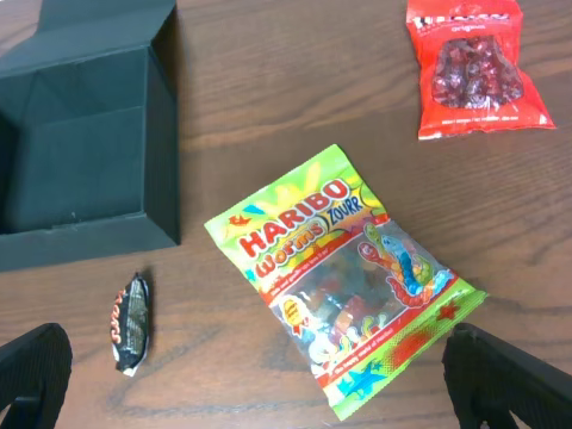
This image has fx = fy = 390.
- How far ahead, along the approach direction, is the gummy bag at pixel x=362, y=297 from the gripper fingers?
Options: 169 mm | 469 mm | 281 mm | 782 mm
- 169 mm
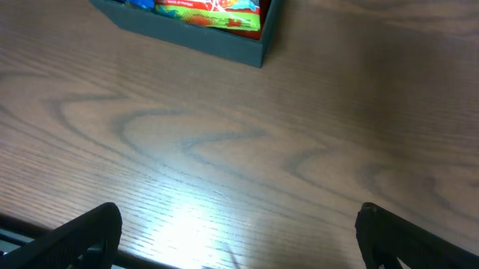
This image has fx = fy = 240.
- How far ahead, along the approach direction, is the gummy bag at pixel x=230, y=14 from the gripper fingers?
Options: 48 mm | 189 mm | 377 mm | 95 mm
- 189 mm
